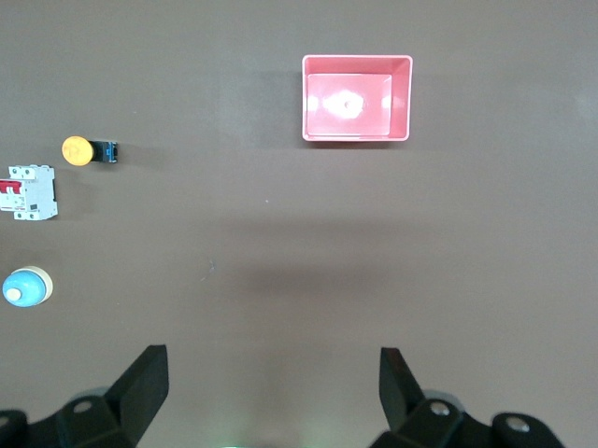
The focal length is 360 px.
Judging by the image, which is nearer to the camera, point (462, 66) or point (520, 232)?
point (462, 66)

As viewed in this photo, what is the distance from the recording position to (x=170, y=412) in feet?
2.100

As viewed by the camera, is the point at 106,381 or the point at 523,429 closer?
the point at 523,429

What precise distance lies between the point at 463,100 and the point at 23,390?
34.61 inches

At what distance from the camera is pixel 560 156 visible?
567 mm

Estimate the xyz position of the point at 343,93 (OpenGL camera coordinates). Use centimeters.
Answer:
(6.3, 19.7, -53.9)

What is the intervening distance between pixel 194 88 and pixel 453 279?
0.512 metres

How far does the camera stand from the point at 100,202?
0.566m

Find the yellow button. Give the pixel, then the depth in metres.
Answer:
(82, 150), 0.476 metres

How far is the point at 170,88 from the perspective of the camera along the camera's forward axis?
1.756 feet

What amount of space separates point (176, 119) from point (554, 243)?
640mm

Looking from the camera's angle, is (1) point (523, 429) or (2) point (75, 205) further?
(2) point (75, 205)

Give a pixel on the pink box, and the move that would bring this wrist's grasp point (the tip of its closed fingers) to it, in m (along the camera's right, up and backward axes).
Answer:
[355,98], offset (0.092, 0.250, -0.376)

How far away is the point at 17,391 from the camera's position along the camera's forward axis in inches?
24.67

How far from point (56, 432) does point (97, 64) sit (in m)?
0.570

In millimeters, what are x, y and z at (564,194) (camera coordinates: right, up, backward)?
(426, 50, -579)

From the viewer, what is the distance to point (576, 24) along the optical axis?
1.737 feet

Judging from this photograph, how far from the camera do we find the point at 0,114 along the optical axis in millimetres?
538

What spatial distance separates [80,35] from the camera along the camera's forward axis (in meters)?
0.519
